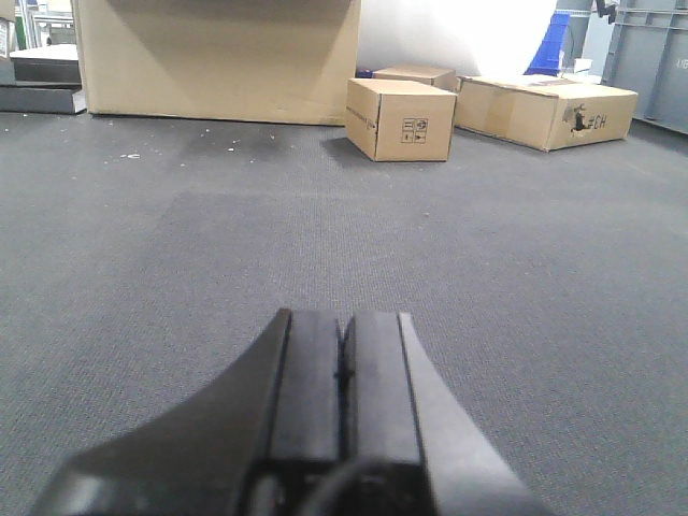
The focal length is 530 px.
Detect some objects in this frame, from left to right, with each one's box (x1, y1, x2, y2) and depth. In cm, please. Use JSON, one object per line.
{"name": "flat cardboard box", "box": [0, 82, 86, 115], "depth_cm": 88.4}
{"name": "flat cardboard box", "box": [11, 44, 81, 85], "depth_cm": 93.0}
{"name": "large cardboard box", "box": [74, 0, 361, 125], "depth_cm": 89.3}
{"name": "small brown cardboard box", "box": [346, 78, 456, 161], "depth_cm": 72.9}
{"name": "white plastic bag", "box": [358, 0, 556, 76], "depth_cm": 104.6}
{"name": "small brown cardboard box", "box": [373, 64, 457, 92], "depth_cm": 95.7}
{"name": "small brown cardboard box", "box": [456, 75, 637, 150], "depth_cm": 86.2}
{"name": "gray plastic crate", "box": [602, 0, 688, 133], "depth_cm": 110.4}

